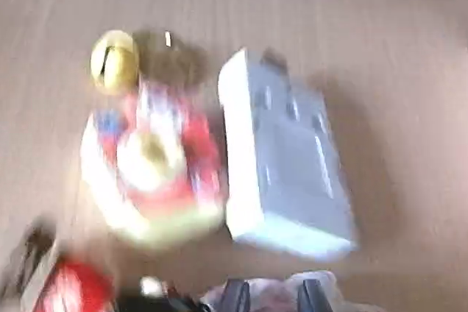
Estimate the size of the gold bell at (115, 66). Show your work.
Physical size ≈ 2.7 cm
Endpoints: (115, 30), (115, 96)
Size in the image = 96 - 30 = 66 px
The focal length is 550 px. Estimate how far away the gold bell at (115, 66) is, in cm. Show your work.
Depth = focal length × physical size / size in the image = 550 × 2.7 / 66 = 22.5 cm
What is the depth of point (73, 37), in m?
0.231
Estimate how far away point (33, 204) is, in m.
0.184
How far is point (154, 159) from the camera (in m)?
0.190
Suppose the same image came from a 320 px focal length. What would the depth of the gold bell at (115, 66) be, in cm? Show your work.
Depth = focal length × physical size / size in the image = 320 × 2.7 / 66 = 13.1 cm
